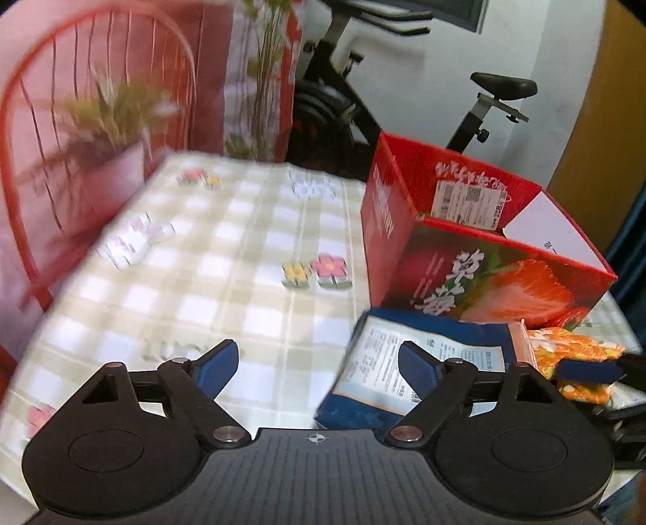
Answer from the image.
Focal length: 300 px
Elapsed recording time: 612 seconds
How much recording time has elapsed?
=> 612 seconds
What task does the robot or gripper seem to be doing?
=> It seems to be handling packaged food on a table, perhaps packing it into or taking it out of a box.
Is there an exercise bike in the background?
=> Yes, an exercise bike stands against the wall at the back.
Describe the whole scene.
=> A dark two-part gripper reaches over a table with a pale checked cover, where an open red carton and some packets sit on the right. Behind the table are fitness equipment and a backdrop showing a red chair and greenery.
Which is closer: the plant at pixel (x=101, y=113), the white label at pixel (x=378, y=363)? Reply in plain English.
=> Of the plant at pixel (x=101, y=113) and the white label at pixel (x=378, y=363), the one in front from the camera's view is the white label.
